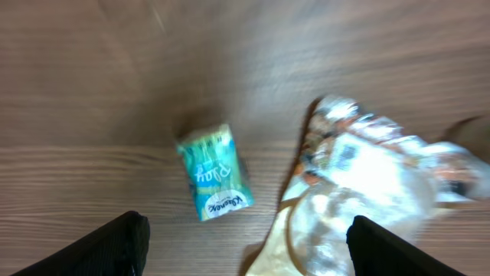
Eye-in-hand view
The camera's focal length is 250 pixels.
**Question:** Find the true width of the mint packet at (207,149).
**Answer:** 4.3 cm

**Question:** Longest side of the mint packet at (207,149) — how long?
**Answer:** 7.5 cm

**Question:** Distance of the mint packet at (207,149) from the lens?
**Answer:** 19.7 cm

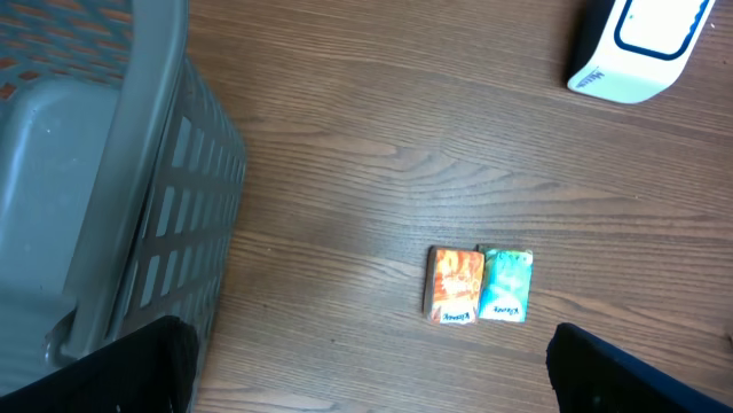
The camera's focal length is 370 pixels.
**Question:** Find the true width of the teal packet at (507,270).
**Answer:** 4.8 cm

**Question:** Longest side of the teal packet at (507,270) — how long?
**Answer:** 7.0 cm

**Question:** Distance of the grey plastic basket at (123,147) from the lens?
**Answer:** 11.6 cm

